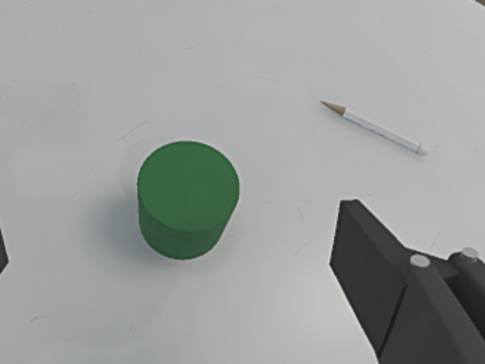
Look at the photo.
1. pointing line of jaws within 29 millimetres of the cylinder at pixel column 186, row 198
Yes.
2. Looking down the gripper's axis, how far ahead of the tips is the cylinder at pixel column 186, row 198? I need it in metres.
0.058 metres.
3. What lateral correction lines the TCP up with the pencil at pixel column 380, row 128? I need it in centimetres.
14.6 centimetres to the right.
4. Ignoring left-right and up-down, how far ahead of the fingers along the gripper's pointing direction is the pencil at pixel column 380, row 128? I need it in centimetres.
15.3 centimetres.
